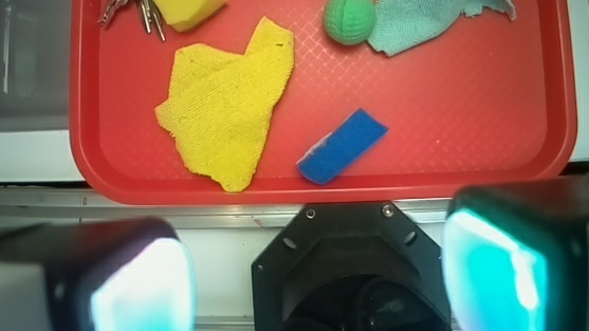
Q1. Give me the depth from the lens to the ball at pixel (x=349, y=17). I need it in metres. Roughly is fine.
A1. 0.25 metres

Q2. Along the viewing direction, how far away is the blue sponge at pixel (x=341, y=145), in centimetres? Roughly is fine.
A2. 27 centimetres

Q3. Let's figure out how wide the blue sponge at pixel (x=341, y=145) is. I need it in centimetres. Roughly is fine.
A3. 3 centimetres

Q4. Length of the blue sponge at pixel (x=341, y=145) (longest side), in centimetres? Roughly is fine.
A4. 7 centimetres

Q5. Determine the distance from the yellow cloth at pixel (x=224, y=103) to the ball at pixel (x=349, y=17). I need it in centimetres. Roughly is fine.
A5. 11 centimetres

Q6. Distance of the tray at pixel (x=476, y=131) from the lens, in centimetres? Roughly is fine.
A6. 29 centimetres

